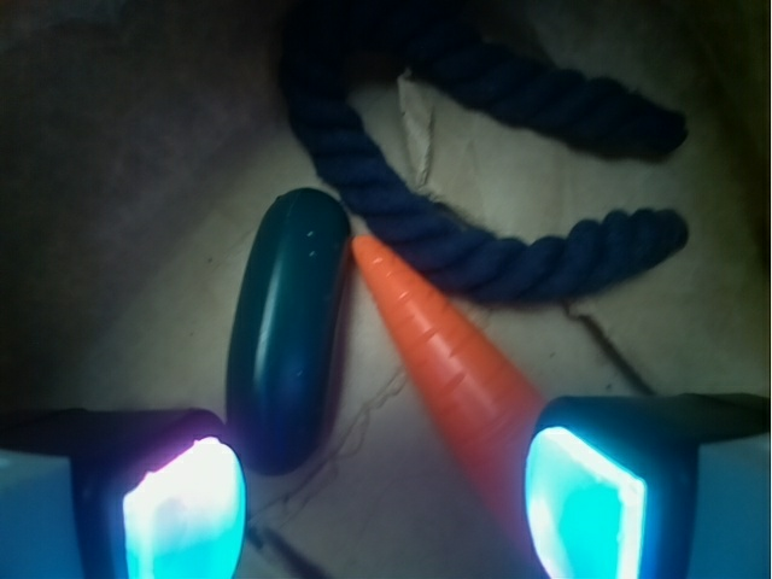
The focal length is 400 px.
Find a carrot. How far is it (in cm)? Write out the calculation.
Position in the image: (484, 404)
Endpoints: (429, 409), (506, 360)
Size in pixels = sqrt((506 - 429)**2 + (409 - 360)**2) = 91 px
Physical size ~ 2.2 cm
Distance = focal length * physical size / size in pixels = 400 * 2.2 / 91 = 9.7 cm
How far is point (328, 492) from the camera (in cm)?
10.5
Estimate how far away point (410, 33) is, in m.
0.10
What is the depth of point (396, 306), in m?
0.10
